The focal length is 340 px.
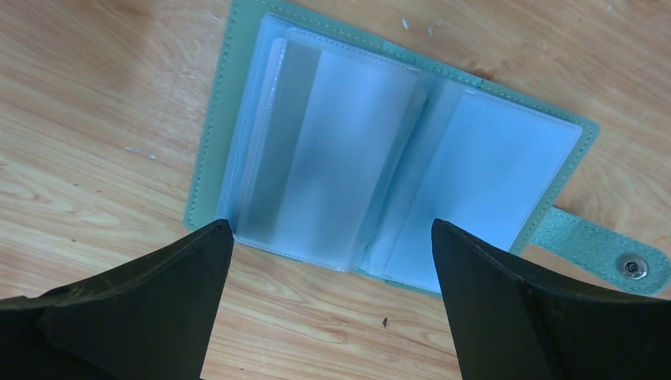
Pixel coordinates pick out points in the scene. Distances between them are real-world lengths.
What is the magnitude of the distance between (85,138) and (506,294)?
0.165m

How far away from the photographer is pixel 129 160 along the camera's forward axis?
14.6 centimetres

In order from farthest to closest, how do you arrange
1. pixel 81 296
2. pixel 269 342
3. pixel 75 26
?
pixel 269 342, pixel 75 26, pixel 81 296

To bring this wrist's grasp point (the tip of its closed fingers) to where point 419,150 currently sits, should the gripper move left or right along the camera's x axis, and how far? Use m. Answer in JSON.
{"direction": "right", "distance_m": 0.042}

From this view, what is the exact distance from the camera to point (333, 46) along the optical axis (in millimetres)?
127

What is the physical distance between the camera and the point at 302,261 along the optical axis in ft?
0.554

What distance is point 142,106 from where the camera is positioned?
138 millimetres

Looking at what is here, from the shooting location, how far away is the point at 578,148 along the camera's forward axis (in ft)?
0.487

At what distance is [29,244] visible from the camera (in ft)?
0.513

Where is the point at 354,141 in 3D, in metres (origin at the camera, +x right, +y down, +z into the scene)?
(0.009, -0.019, 0.138)

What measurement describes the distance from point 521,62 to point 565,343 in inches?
4.69

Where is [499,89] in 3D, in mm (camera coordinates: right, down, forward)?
(72, -42, 144)

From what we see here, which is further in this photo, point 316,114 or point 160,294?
point 316,114

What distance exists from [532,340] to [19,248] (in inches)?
8.15

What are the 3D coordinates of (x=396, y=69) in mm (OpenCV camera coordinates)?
(25, -46, 130)

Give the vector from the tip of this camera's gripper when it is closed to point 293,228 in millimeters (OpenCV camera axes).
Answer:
(-11, 0, 1)

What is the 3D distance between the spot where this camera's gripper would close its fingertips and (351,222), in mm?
15

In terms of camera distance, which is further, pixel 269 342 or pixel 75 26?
pixel 269 342

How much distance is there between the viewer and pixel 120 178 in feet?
0.487

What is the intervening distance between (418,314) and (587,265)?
83 millimetres

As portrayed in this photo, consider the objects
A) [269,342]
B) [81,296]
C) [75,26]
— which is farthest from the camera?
[269,342]

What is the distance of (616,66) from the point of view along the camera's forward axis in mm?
145

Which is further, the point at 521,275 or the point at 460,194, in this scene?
the point at 460,194

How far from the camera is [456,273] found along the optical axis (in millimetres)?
118

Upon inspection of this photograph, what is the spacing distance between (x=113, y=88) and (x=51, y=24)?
0.095ft

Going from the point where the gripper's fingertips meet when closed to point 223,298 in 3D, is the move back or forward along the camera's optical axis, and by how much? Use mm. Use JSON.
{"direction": "forward", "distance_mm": 24}

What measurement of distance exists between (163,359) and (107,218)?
3.64 inches
